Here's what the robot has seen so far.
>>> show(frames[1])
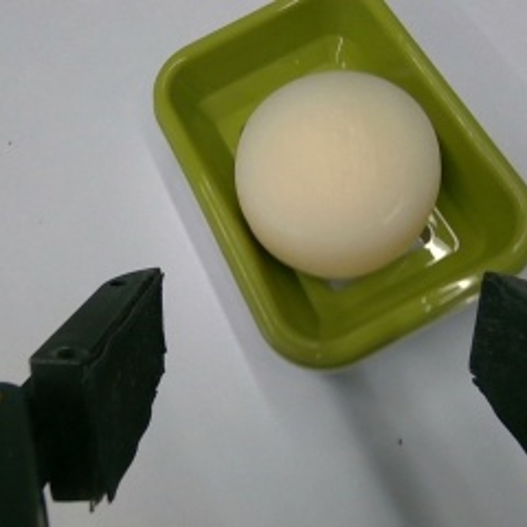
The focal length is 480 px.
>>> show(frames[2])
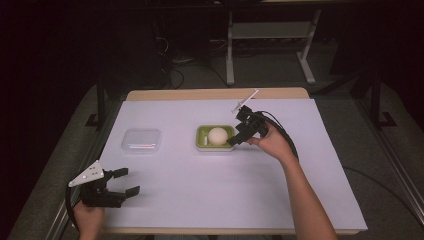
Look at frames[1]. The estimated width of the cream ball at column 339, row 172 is 65 millimetres.
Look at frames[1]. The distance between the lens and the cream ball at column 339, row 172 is 146 millimetres.
